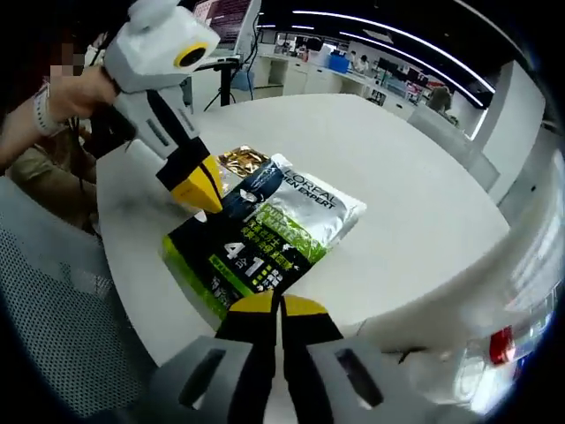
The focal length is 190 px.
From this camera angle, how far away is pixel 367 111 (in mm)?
613

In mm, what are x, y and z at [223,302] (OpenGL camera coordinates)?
(-40, -64, -116)

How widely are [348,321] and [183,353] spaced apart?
14.3cm

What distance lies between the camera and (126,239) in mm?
153

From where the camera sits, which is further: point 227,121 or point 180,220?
point 227,121

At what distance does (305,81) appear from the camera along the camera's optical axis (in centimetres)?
220.7

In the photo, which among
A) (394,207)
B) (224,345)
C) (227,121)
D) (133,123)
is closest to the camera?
(224,345)

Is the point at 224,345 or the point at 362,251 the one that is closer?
the point at 224,345

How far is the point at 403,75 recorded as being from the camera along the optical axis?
2.71 m

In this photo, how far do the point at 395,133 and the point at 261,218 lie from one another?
59.9cm

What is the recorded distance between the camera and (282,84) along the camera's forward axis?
2.95 meters

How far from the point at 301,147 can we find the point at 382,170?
165 mm

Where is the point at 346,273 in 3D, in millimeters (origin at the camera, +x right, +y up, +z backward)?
(66, -62, -171)

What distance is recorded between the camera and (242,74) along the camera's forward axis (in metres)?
2.56

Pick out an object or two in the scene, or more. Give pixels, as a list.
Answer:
- grey mesh chair (61, 300)

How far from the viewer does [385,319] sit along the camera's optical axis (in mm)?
88

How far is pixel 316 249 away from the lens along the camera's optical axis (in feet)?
0.47

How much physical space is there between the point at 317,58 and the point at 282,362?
301.0cm
